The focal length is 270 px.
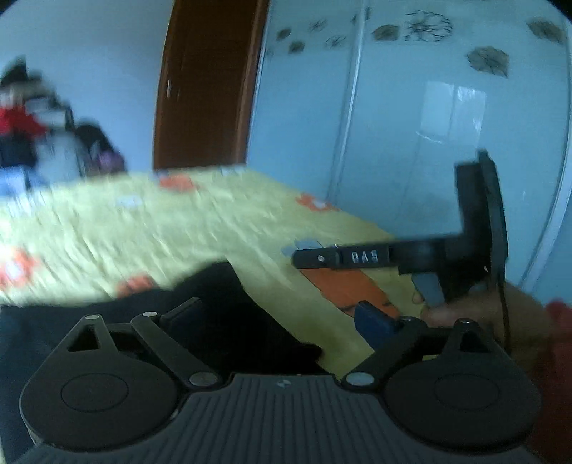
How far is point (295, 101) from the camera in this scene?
3.672 feet

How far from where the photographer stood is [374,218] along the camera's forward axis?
2.900ft

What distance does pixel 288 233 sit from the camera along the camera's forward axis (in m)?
0.395

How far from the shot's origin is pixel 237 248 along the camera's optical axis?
1.088ft

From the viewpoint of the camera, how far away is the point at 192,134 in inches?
86.55

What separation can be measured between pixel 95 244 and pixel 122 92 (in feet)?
7.080

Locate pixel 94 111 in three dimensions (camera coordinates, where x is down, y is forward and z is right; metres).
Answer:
(-1.059, 1.583, -1.543)

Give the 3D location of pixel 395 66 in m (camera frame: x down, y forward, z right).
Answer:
(-0.574, 0.684, 0.370)

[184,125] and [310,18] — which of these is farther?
[184,125]

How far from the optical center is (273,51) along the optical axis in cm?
118.1

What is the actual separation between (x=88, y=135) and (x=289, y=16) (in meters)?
1.668

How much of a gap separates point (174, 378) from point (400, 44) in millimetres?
990

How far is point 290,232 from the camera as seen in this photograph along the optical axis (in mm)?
399

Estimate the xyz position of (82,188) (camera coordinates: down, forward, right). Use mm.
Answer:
(-113, 454, -438)

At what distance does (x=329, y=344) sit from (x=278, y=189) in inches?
16.49

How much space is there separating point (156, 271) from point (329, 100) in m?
0.966

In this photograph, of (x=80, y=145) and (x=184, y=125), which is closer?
(x=80, y=145)

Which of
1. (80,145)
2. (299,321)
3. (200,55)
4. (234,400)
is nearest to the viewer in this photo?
(234,400)

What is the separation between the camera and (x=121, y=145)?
1.873m

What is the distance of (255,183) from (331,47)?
30.54 inches

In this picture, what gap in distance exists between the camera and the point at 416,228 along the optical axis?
0.755 m

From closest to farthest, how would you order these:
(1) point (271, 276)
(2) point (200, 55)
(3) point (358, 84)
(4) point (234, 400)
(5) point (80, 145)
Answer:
1. (4) point (234, 400)
2. (1) point (271, 276)
3. (3) point (358, 84)
4. (5) point (80, 145)
5. (2) point (200, 55)

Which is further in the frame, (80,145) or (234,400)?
(80,145)
